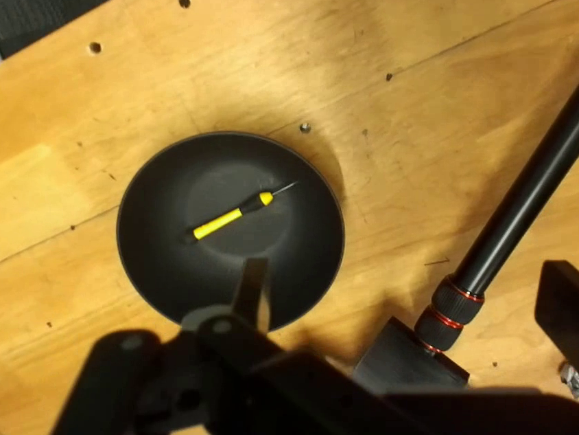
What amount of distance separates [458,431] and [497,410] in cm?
1.0

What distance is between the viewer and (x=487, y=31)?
0.379 meters

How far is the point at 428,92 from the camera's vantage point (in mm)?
401

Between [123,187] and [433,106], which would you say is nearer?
[433,106]

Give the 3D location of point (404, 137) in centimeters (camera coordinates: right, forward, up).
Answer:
(9.6, 41.6, 6.7)

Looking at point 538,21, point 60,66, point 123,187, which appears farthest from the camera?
point 123,187

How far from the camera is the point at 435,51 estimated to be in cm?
38.8

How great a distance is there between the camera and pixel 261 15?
38.6 cm

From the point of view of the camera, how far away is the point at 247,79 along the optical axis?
0.406 metres

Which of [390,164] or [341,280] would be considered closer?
[390,164]

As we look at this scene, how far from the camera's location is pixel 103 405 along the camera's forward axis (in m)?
0.090

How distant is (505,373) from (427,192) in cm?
20.8

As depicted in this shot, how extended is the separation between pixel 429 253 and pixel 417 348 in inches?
3.44

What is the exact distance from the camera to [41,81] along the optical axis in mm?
419

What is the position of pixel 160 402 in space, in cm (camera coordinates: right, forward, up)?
(-2.8, 11.3, -4.1)

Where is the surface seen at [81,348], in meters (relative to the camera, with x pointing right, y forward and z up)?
(-0.210, 0.523, -0.133)

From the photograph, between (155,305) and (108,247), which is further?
(108,247)

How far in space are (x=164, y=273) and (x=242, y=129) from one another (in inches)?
5.43

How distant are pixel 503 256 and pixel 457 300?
0.049m

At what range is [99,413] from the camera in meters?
0.089

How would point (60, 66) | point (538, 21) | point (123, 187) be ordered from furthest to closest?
point (123, 187), point (60, 66), point (538, 21)

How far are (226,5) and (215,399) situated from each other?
0.338 m

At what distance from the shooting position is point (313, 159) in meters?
0.430
